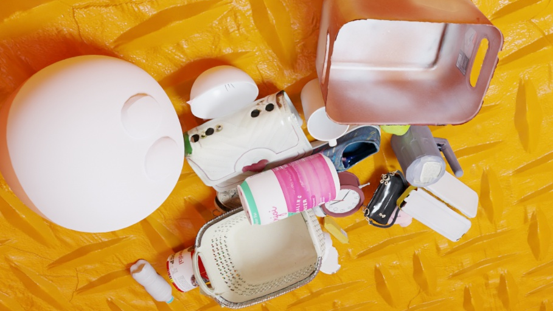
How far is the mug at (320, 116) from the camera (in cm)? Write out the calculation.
Endpoints: (303, 86), (338, 138)
Physical size ≈ 11.1 cm
Apparent size = √((338 - 303)² + (138 - 86)²) = 63 px
Focal length ≈ 560 px
Depth = focal length × physical size / apparent size = 560 × 11.1 / 63 = 98.7 cm
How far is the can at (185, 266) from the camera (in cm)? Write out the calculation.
Endpoints: (180, 250), (193, 289)
Physical size ≈ 8.7 cm
Apparent size = √((193 - 180)² + (289 - 250)²) = 41 px
Depth = focal length × physical size / apparent size = 560 × 8.7 / 41 = 118.8 cm
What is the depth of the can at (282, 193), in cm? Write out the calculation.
Endpoints: (242, 206), (337, 173)
Physical size ≈ 17.6 cm
Apparent size = √((337 - 242)² + (206 - 173)²) = 101 px
Depth = focal length × physical size / apparent size = 560 × 17.6 / 101 = 97.6 cm
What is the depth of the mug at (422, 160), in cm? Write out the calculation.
Endpoints: (411, 126), (436, 182)
Physical size ≈ 12.0 cm
Apparent size = √((436 - 411)² + (182 - 126)²) = 61 px
Depth = focal length × physical size / apparent size = 560 × 12.0 / 61 = 110.2 cm
